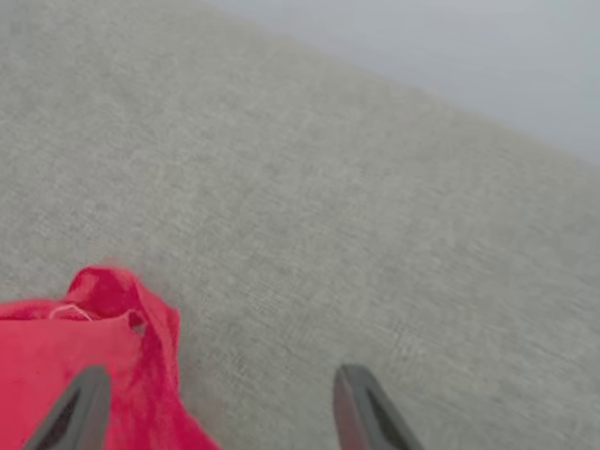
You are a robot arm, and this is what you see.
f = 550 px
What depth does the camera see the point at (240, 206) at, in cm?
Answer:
Approximately 25.1 cm
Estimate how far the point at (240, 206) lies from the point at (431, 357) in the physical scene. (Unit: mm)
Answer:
Approximately 103 mm
